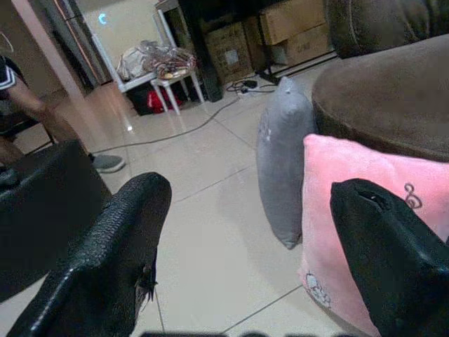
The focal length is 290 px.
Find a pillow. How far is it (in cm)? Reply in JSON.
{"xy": [287, 121], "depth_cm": 61.4}
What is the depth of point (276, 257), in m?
0.799
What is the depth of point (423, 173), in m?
0.404
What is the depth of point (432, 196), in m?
0.385
